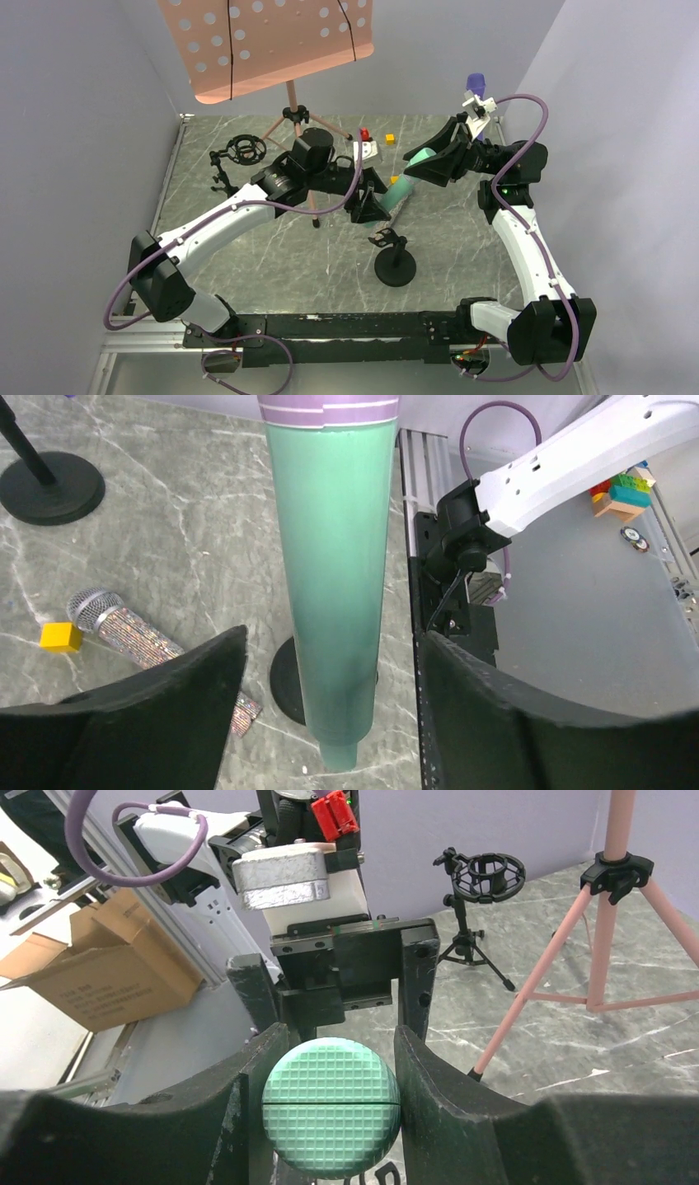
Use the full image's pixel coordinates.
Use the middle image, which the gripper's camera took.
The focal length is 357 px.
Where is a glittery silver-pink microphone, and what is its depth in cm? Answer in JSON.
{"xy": [124, 629], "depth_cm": 36.0}
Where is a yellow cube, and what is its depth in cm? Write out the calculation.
Pixel: (60, 635)
Opposite edges: (60, 622), (60, 652)
Size in pixels = 652 - 622 = 30 px
True size ≈ 3.2 cm
Depth = focal length × true size / size in pixels = 357 × 3.2 / 30 = 38.1 cm
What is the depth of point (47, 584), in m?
0.402
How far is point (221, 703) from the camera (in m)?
0.119
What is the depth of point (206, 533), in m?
0.474
